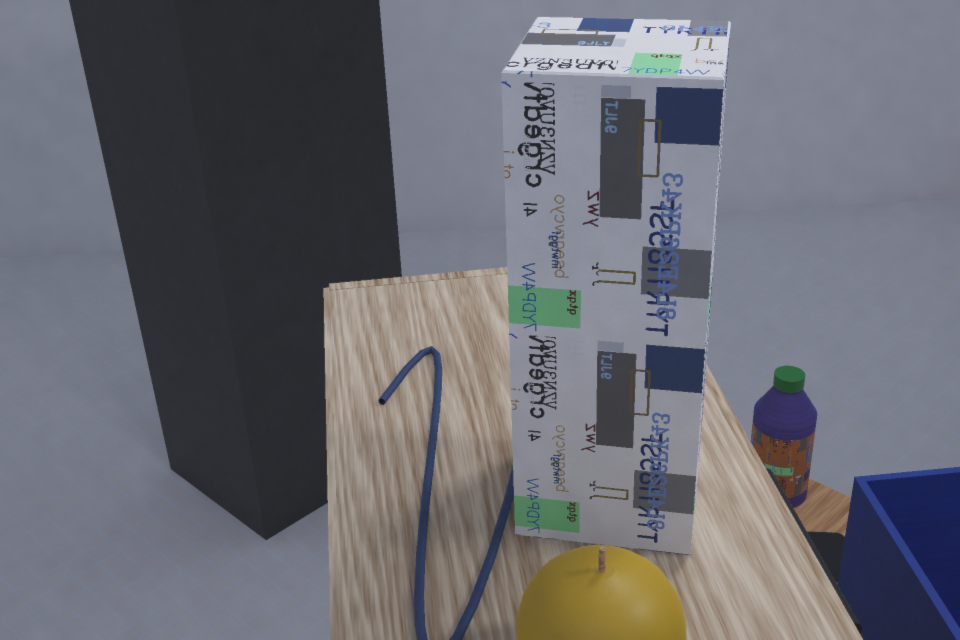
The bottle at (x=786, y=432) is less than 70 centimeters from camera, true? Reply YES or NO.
NO.
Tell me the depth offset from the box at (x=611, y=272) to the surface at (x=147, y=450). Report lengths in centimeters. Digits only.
241.3
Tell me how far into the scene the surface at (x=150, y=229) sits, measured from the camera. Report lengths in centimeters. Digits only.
233.6
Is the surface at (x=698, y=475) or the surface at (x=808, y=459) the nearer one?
surface at (x=698, y=475)
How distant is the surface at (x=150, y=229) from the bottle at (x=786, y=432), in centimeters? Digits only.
158.2
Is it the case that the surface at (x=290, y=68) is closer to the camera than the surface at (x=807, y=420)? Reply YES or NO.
NO.
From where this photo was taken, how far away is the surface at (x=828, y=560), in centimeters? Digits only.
109.7
